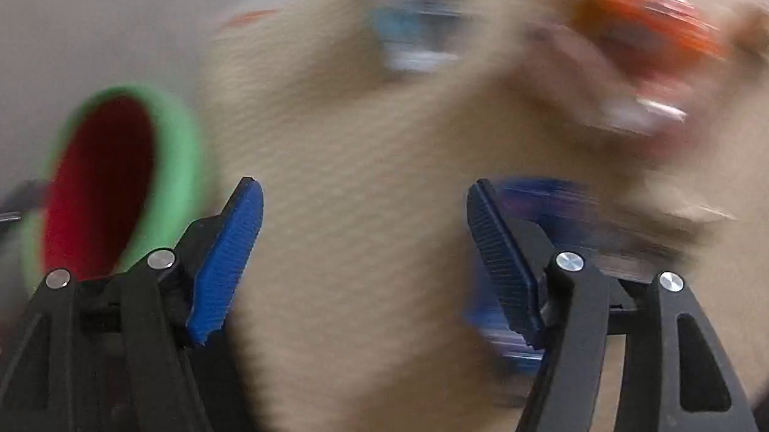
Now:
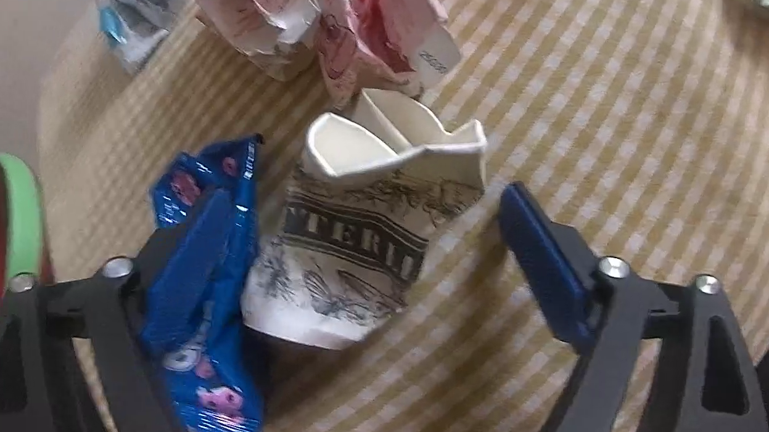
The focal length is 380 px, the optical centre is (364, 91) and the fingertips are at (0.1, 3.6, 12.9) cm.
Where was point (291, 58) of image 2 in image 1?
[612, 137]
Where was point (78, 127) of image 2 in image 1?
[299, 99]
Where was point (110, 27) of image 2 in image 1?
[384, 26]
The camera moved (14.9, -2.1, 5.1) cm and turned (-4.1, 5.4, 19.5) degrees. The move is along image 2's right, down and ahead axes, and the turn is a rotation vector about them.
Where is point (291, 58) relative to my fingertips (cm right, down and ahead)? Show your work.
Match in image 1: (612, 137)
Lens distortion: too large to triangulate
Depth by eye ≈ 15.9 cm
Right of the camera = (x − centre x) × depth ÷ focal length = (291 − 364) × 15.9 ÷ 380 = -3.1 cm
Down from the camera = (y − centre y) × depth ÷ focal length = (58 − 91) × 15.9 ÷ 380 = -1.4 cm
From the fingertips = (right, down, depth) − fingertips = (-3.1, -1.4, 15.9) − (0.1, 3.6, 12.9) = (-3.2, -5.0, 3.0) cm
Would the fingertips close on that exact spot? no
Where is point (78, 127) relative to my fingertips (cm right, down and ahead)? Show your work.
Match in image 1: (299, 99)
Lens distortion: too large to triangulate
Depth by eye ≈ 24.0 cm
Right of the camera ≈ -22.9 cm
Down from the camera ≈ 2.8 cm
From the fingertips = (right, down, depth) − fingertips = (-22.9, 2.8, 24.0) − (0.1, 3.6, 12.9) = (-23.0, -0.8, 11.1) cm
Would the fingertips close on that exact spot? no
